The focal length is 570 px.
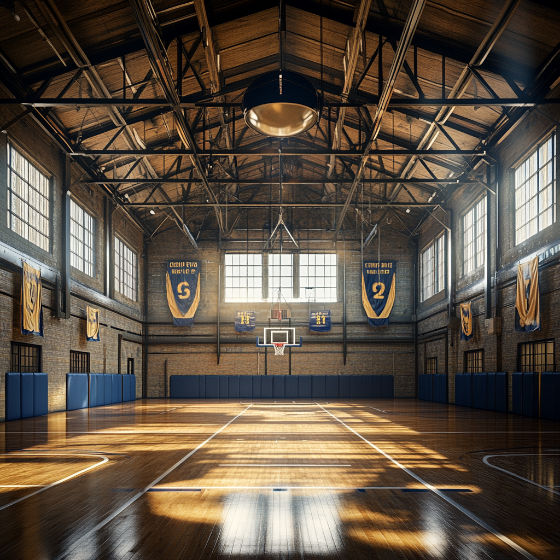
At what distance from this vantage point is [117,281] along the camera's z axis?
29.9 metres

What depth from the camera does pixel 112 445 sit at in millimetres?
11750

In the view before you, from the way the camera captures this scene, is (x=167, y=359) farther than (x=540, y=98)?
Yes

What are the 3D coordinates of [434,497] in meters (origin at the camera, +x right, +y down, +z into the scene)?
(1.87, 2.63, 6.87)

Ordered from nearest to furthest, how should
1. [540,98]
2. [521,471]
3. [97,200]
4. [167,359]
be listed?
[521,471] → [540,98] → [97,200] → [167,359]

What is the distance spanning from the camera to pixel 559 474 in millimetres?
8375

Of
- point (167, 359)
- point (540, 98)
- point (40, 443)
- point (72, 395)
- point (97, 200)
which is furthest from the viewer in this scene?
point (167, 359)

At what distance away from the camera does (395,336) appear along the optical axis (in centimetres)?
3431

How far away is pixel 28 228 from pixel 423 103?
1328 cm

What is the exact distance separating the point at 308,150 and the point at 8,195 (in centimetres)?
1005

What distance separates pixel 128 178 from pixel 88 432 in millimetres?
15611

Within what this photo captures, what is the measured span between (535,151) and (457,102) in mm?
4226

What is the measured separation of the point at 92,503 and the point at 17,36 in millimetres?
13429

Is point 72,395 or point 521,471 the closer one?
point 521,471

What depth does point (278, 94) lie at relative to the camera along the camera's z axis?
36.6 ft

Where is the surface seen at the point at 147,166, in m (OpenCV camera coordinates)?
(-6.22, -5.32, 26.58)

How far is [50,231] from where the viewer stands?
21.0 metres

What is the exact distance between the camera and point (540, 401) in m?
17.5

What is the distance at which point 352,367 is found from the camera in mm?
34156

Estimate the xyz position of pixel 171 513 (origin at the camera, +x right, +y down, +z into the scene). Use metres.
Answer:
(-1.16, 2.52, 6.11)

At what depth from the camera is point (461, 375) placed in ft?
81.9

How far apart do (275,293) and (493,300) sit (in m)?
15.5

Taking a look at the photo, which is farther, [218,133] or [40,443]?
[218,133]
